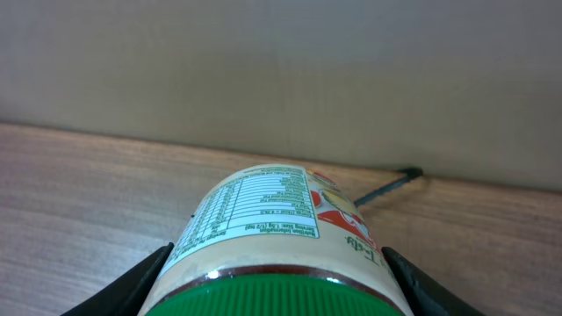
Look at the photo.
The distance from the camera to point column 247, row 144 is 27 centimetres.
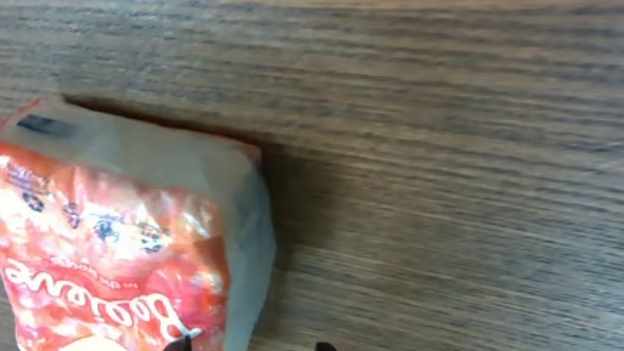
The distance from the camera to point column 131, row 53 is 9 centimetres.
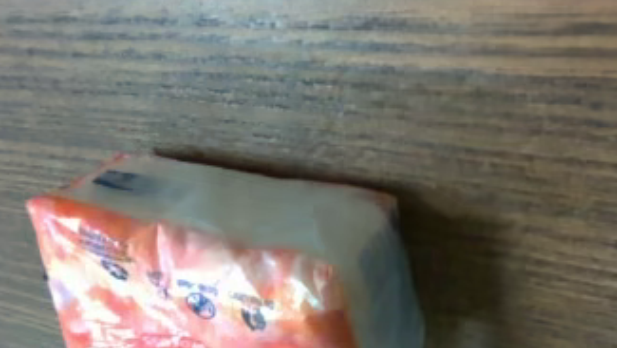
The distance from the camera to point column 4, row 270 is 15 centimetres.
